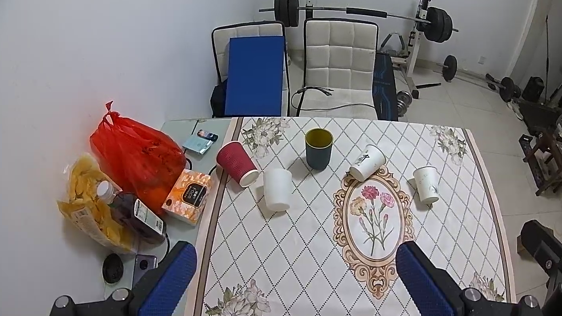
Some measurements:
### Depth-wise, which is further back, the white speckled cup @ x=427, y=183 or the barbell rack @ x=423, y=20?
That's the barbell rack.

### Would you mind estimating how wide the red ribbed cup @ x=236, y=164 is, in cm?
Around 7.5cm across.

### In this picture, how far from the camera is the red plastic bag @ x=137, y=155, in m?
It's roughly 0.522m from the lens.

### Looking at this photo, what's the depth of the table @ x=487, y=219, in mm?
Estimated at 542mm.

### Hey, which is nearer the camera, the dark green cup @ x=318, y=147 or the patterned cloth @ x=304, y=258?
The patterned cloth is closer.

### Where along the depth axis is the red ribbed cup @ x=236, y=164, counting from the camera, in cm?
61.9cm or so.

